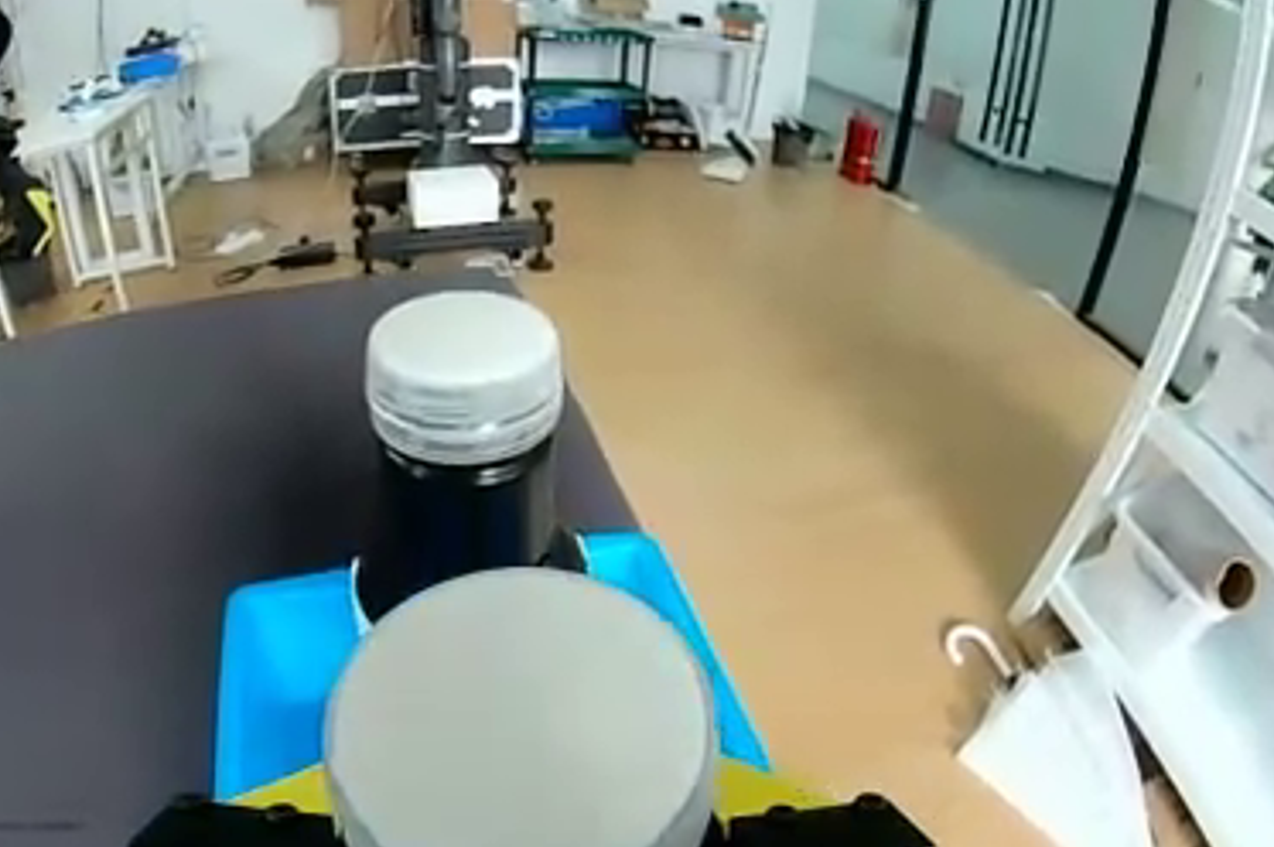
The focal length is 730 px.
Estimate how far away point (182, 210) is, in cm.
292.3
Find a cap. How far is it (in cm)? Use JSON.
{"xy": [462, 360], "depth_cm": 13.5}
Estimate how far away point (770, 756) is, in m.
1.14
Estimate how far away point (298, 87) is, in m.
3.28
